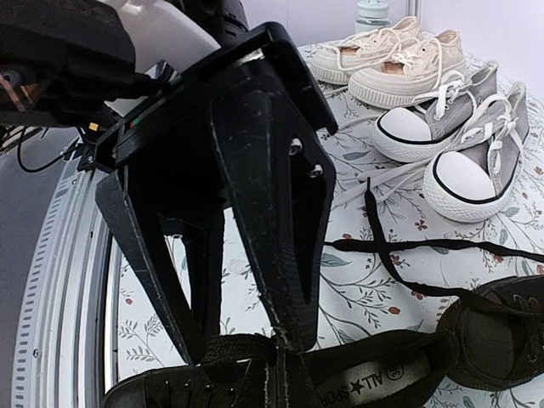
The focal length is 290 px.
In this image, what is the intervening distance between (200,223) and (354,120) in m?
0.307

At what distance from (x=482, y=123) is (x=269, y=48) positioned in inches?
11.41

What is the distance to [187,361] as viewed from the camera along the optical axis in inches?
3.50

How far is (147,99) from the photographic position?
0.103 m

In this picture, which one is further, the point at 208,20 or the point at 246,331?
the point at 246,331

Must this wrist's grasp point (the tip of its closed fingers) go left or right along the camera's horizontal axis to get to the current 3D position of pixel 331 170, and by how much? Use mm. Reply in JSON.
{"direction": "right", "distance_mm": 23}

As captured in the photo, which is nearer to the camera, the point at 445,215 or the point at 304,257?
the point at 304,257

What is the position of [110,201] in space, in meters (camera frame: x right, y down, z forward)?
(-0.063, 0.000, 0.100)

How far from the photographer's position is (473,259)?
0.726 ft

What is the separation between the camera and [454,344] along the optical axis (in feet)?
0.395

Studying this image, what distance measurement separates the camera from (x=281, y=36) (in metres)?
0.085

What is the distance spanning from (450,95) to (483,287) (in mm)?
242

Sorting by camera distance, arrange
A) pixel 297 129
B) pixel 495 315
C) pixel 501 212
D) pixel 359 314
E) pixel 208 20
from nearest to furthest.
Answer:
pixel 297 129 → pixel 208 20 → pixel 495 315 → pixel 359 314 → pixel 501 212

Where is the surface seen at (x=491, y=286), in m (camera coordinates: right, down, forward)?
(0.166, 0.064, 0.171)

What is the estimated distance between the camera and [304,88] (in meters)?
0.109

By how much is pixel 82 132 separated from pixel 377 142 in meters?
0.504

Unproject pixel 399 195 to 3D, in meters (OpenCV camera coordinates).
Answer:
(0.132, -0.007, 0.283)

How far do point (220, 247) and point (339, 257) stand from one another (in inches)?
5.72

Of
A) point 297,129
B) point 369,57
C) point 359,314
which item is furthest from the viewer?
point 369,57

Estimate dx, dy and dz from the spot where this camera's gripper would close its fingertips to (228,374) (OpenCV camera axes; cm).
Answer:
(-2.9, 5.5, 6.4)

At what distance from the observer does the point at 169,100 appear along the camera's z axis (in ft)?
0.312

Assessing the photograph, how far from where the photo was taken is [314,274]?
0.098 meters

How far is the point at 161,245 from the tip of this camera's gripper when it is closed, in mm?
57

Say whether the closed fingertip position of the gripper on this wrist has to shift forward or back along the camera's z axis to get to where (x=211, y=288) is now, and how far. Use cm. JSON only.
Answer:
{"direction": "forward", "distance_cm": 2.6}

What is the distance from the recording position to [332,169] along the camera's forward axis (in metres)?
0.119

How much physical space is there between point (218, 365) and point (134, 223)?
11.5 centimetres

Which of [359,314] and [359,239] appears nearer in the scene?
[359,314]
